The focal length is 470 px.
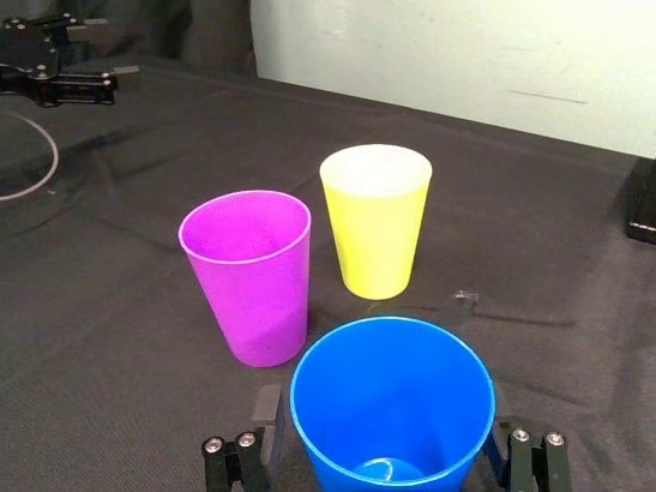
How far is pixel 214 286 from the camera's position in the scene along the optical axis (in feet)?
0.72

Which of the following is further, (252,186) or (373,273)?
(252,186)

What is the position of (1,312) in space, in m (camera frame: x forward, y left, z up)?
(0.312, 0.211, -0.043)

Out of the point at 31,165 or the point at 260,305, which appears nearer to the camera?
the point at 260,305

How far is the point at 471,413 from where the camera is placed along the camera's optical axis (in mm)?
159

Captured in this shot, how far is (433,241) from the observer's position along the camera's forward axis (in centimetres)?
34.7

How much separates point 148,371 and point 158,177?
9.54 inches

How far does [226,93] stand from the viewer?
0.65 m

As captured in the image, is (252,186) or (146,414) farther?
(252,186)

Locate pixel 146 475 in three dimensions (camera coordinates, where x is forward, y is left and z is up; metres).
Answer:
(0.216, 0.082, -0.104)

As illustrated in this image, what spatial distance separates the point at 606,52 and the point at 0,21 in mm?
873

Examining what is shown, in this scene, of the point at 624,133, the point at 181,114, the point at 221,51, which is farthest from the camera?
the point at 221,51

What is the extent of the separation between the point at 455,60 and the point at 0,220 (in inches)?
26.48

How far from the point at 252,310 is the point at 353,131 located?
0.34 metres

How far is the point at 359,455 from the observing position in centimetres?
19.3

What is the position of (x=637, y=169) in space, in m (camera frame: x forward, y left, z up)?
(0.416, -0.283, 0.070)

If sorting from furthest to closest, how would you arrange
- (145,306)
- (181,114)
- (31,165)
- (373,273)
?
(181,114) → (31,165) → (145,306) → (373,273)

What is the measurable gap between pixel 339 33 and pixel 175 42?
12.05 inches

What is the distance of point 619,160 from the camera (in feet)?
1.41

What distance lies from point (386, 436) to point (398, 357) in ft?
0.12

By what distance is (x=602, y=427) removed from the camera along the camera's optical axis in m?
0.22

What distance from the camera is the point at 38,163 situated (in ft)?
1.62

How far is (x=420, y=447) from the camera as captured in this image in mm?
184
